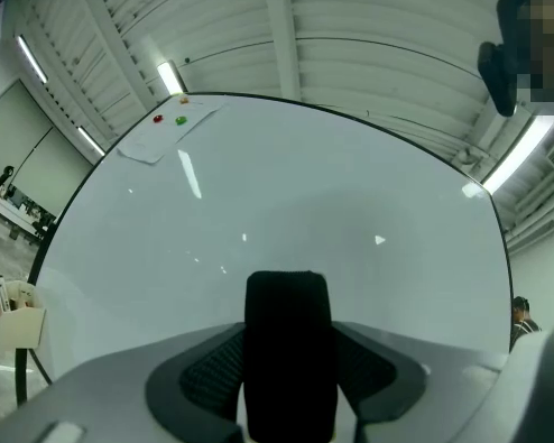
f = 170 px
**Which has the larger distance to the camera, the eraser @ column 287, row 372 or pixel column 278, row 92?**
Ranking the eraser @ column 287, row 372 and pixel column 278, row 92 by depth, the farther comes out as pixel column 278, row 92.

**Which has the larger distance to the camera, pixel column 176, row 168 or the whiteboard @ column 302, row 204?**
Ranking pixel column 176, row 168 and the whiteboard @ column 302, row 204 by depth, the farther comes out as pixel column 176, row 168.

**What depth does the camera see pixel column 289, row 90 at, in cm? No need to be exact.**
Pixel column 289, row 90 is at a depth of 116 cm.

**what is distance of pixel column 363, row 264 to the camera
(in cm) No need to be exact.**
In camera coordinates, pixel column 363, row 264 has a depth of 21 cm.

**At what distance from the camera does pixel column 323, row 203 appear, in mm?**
Pixel column 323, row 203 sits 261 mm from the camera.

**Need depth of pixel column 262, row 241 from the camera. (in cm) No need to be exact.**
From the viewpoint of this photo, pixel column 262, row 241 is 23 cm away.

